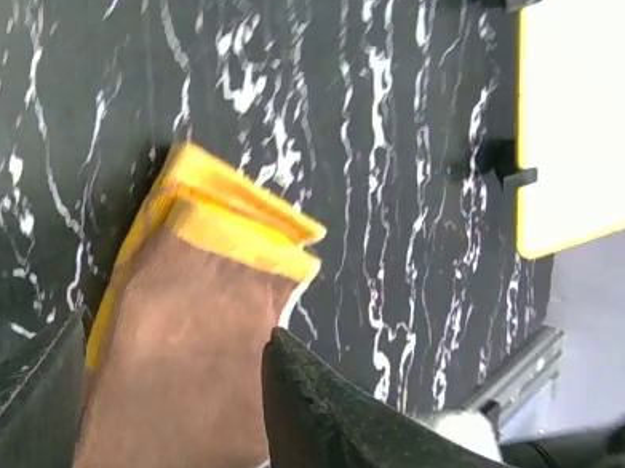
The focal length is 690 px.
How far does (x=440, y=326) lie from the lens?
60.6 cm

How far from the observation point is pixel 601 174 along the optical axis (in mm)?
638

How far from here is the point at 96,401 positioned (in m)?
0.28

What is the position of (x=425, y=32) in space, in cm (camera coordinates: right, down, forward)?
(7.3, -13.4, 48.6)

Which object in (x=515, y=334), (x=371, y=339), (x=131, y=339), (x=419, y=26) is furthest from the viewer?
(x=515, y=334)

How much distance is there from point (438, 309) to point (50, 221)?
0.40 m

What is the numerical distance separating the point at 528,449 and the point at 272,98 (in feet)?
0.66

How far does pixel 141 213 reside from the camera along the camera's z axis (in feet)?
0.96

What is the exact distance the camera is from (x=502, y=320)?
0.73m

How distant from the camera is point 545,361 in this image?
2.901 ft

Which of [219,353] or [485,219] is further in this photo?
[485,219]

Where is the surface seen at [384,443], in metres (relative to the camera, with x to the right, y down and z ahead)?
(0.008, 0.024, 0.083)

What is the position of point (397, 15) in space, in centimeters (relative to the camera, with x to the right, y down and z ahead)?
(5.0, -13.6, 44.9)

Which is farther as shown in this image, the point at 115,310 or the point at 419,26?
the point at 419,26

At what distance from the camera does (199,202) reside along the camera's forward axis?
30.2 centimetres

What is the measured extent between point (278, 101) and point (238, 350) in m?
0.13

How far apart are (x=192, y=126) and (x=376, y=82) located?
164 mm

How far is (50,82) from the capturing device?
247 millimetres

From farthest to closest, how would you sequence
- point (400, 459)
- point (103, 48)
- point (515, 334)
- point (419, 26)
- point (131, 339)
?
point (515, 334), point (419, 26), point (131, 339), point (103, 48), point (400, 459)

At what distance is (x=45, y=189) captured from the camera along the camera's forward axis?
0.25 m

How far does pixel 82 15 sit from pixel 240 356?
0.18 metres

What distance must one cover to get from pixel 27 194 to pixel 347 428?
0.20 metres
